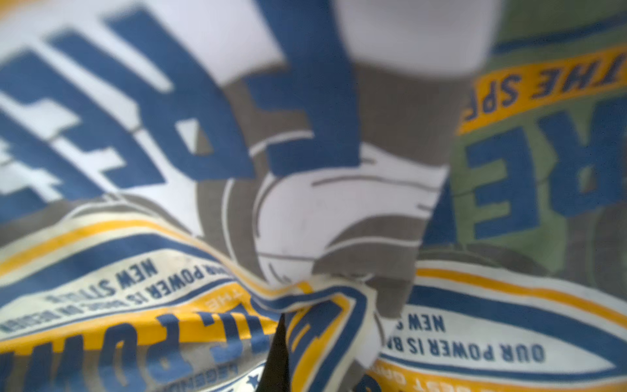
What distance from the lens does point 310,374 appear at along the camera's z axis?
64 mm

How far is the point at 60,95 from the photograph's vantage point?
0.051 m

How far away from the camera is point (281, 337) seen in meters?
0.079
